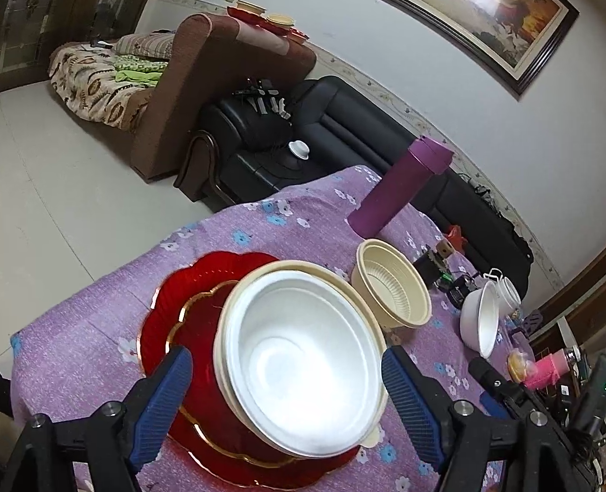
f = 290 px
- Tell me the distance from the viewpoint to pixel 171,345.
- 18.2 centimeters
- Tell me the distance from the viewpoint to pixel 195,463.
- 14.7 centimeters
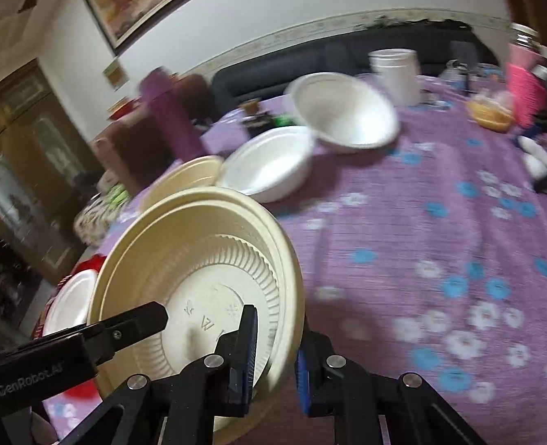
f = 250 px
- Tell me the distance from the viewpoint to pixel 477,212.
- 18.7 centimeters
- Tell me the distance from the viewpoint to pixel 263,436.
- 12.6 centimeters
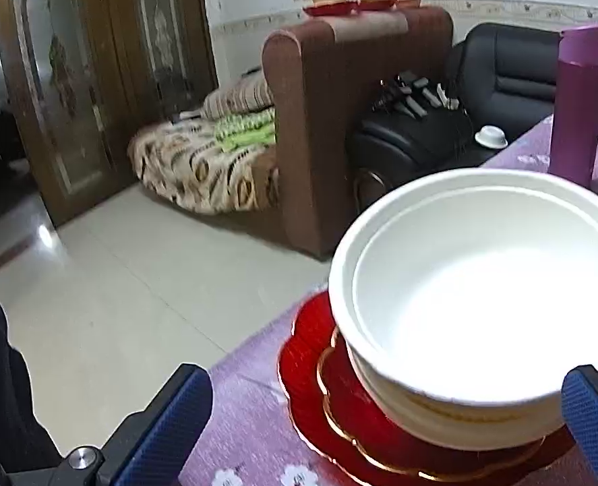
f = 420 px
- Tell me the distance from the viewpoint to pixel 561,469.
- 18.6 centimeters
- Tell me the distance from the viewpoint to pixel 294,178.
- 155.4 centimeters
